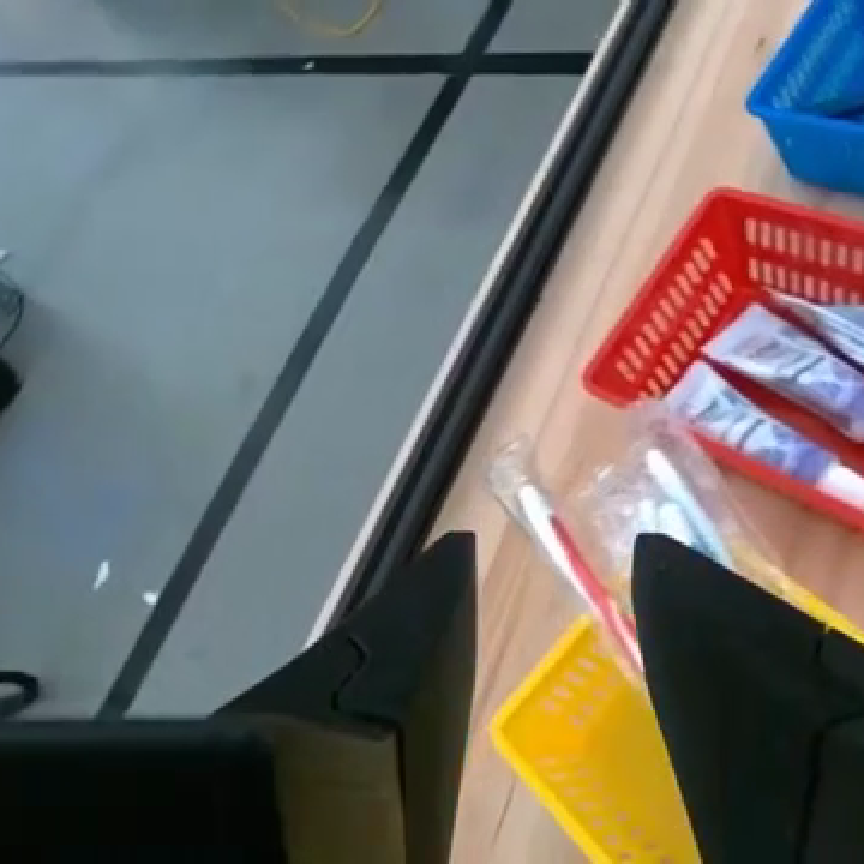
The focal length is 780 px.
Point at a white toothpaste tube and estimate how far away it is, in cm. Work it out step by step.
Position in the image: (762, 346)
Opposite edges: (810, 409), (838, 359)
Span in the image = sqrt((838 - 810)^2 + (409 - 359)^2) = 57 px
Real span: about 2.5 cm
Depth = focal length * real span / span in the image = 780 * 2.5 / 57 = 34.2 cm
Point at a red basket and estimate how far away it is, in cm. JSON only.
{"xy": [757, 241], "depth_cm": 34.8}
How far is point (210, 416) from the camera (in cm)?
179.3
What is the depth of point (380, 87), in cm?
211.3
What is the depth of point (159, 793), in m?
0.035
